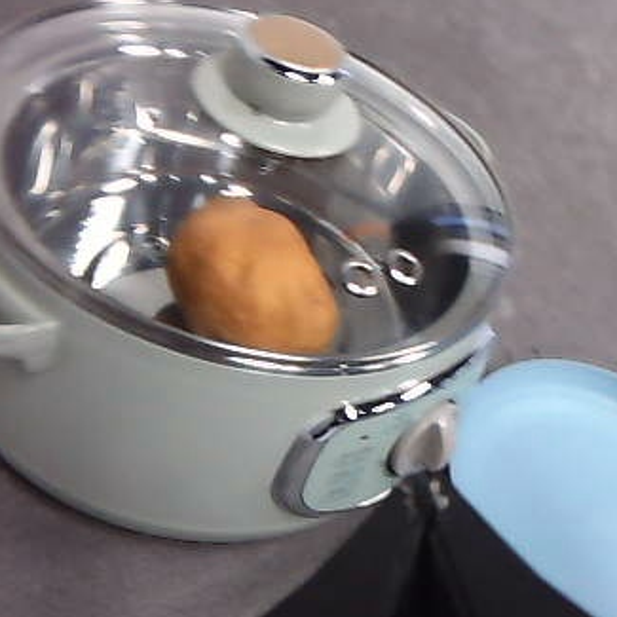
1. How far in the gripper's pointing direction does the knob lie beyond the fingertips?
The knob: 23.2 cm.
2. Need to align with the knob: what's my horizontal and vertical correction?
5.0 cm to the left and 5.2 cm up, then it's aligned.
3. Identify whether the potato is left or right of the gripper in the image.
Left.
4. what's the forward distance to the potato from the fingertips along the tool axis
About 24.1 cm.
